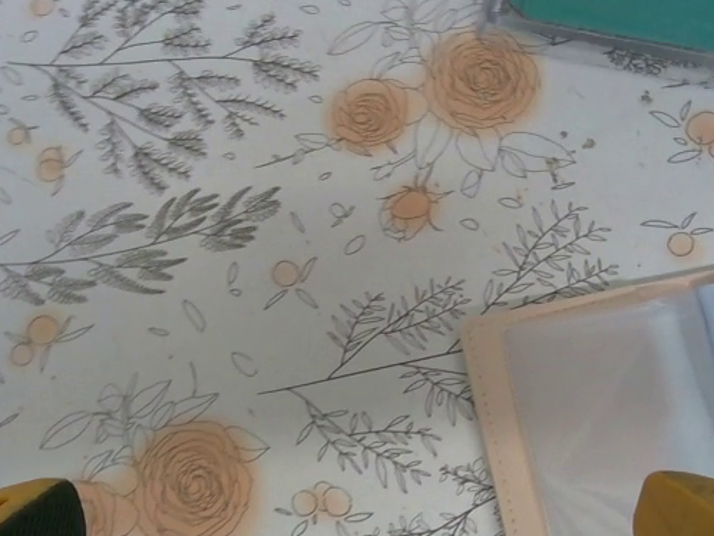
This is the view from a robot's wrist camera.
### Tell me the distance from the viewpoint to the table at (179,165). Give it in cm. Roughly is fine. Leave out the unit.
21

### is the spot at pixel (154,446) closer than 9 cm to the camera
Nope

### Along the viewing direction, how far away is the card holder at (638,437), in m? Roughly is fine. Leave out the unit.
0.18

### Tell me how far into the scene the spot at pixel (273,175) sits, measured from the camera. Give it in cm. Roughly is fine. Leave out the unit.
20

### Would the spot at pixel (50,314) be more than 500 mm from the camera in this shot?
Nope

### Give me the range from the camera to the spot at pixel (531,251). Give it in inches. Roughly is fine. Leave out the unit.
8

